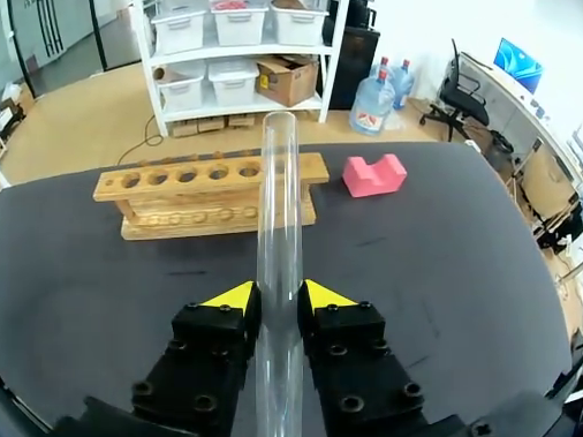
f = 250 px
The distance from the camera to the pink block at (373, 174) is 0.326 m.
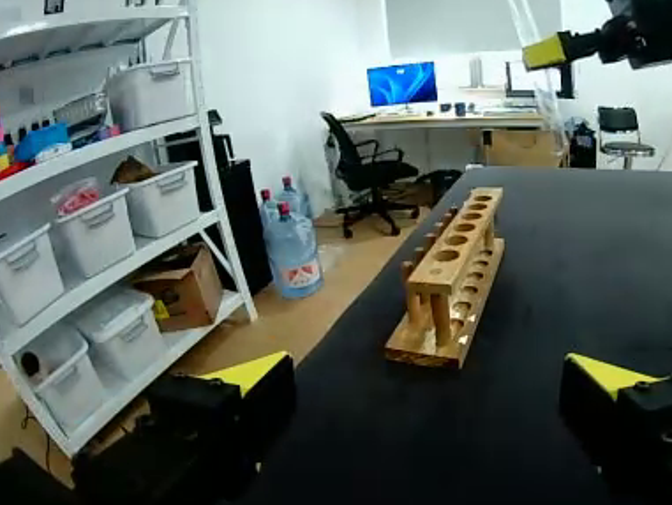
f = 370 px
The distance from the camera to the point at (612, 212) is 0.497 m.
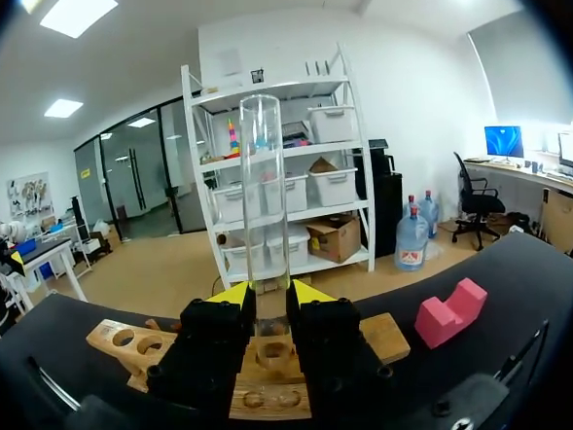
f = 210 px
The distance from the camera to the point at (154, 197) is 3.037 m.
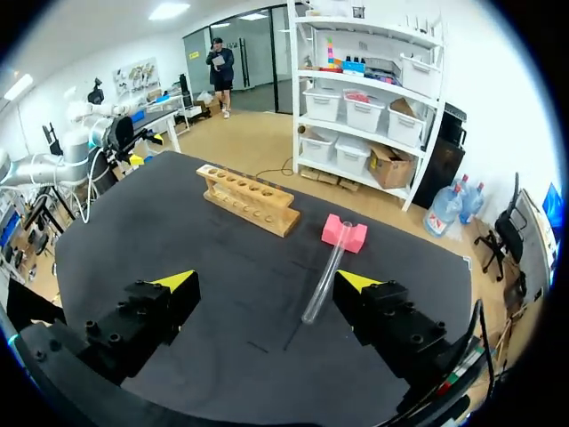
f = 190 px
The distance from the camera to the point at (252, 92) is 3.400 m.
